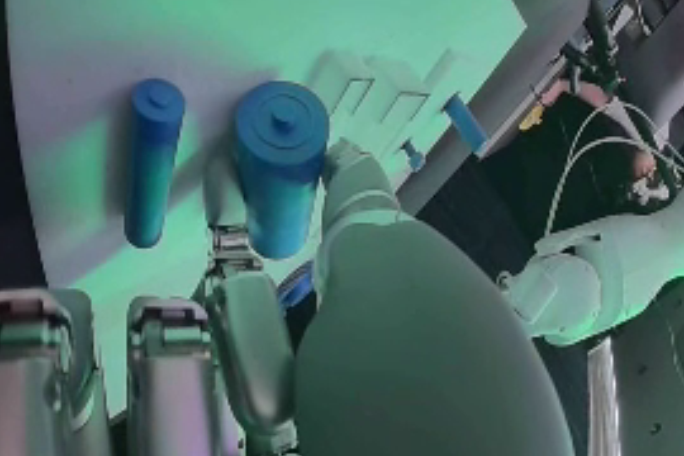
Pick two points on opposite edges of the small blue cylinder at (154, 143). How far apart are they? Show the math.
True span ~ 4.7 cm
Edges: (150, 247), (158, 80)
Span in the image = sqrt((158 - 150)**2 + (247 - 80)**2) = 167 px
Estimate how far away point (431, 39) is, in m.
0.169
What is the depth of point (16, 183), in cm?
7.5
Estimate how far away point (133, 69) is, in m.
0.077
